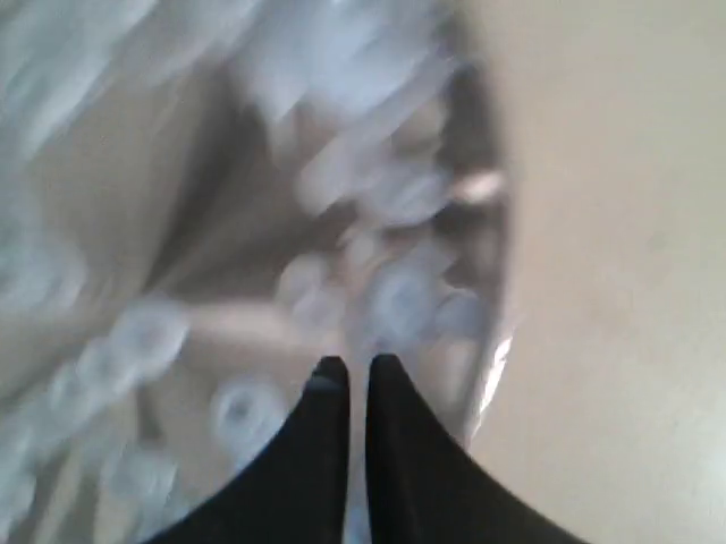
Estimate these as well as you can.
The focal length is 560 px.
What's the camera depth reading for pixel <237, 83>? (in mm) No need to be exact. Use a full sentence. Seen from the camera, pixel <237, 83> lies at a depth of 132 millimetres.
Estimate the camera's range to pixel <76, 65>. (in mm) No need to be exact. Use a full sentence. The estimated depth of pixel <76, 65> from the camera is 127 millimetres.
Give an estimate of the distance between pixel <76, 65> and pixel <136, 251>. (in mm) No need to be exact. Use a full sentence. Measured in 3D, the distance from pixel <76, 65> to pixel <136, 251> is 45 millimetres.
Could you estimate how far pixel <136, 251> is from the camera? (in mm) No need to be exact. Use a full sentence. Looking through the camera, pixel <136, 251> is about 142 millimetres away.
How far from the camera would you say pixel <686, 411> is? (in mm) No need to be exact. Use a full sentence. The camera sees pixel <686, 411> at a depth of 180 millimetres.
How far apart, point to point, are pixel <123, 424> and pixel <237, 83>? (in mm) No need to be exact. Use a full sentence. The segment joining pixel <123, 424> and pixel <237, 83> has a length of 95 millimetres.
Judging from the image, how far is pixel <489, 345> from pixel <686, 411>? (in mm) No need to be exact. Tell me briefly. Straight-line distance, pixel <489, 345> to pixel <686, 411>: 73 millimetres.
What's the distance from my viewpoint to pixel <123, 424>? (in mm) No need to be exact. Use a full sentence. The distance from the camera to pixel <123, 424> comes out to 151 millimetres.
